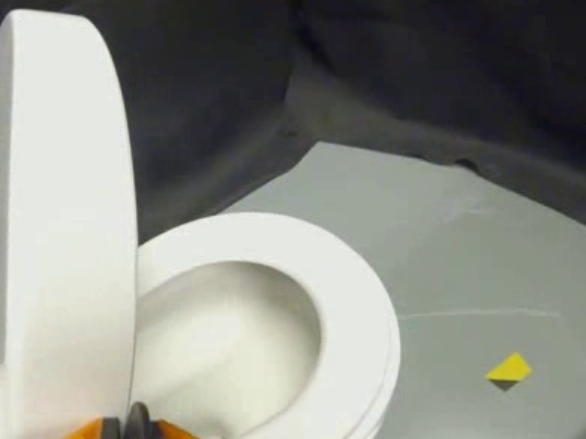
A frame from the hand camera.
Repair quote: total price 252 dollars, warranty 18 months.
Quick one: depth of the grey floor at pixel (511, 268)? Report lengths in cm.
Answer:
Approximately 81.8 centimeters
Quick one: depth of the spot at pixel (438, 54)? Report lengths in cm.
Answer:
Approximately 94.0 centimeters
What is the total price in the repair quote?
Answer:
252 dollars
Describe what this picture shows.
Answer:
A white toilet with its lid raised stands by a grey surface, with dark fabric behind it and a small yellow and dark marker to the right.
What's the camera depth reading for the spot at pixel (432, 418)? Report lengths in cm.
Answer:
Approximately 64.5 centimeters
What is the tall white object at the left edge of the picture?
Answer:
It is a raised toilet lid.
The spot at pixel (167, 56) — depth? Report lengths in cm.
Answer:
Approximately 85.1 centimeters
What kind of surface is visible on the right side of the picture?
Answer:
A smooth grey surface
